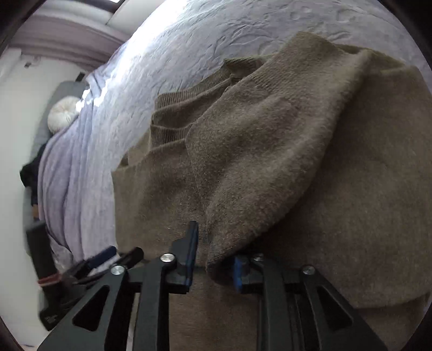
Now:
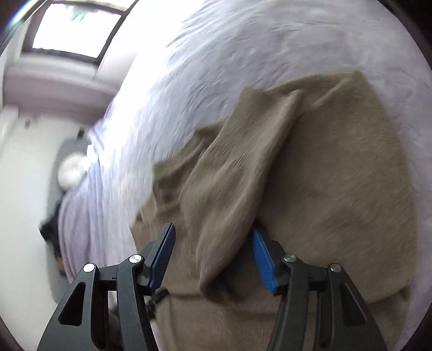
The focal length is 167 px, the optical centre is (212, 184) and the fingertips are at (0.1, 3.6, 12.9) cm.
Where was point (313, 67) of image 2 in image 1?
[374, 45]
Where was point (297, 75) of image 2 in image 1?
[356, 44]
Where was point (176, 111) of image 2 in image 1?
[200, 46]
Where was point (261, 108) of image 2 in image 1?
[319, 55]
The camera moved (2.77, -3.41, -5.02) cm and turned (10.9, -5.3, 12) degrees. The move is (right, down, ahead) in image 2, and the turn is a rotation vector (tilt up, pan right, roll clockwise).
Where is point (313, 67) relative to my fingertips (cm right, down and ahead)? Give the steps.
Match in image 1: (374, 45)
Lens distortion: too large to triangulate
Depth by eye ~ 11.6 cm
Right of the camera ~ 10.4 cm
Down from the camera ~ -12.2 cm
Offset = (right, down, depth) - fingertips = (10.4, -12.2, 11.6) - (0.1, 3.6, 12.9) = (10.3, -15.8, -1.3) cm
Is that point where the fingertips would close? no
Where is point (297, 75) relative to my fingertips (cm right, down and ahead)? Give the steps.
Match in image 1: (356, 44)
Lens distortion: too large to triangulate
Depth by eye ~ 13.2 cm
Right of the camera ~ 8.9 cm
Down from the camera ~ -11.6 cm
Offset = (right, down, depth) - fingertips = (8.9, -11.6, 13.2) - (0.1, 3.6, 12.9) = (8.8, -15.2, 0.3) cm
Is that point where the fingertips would close? no
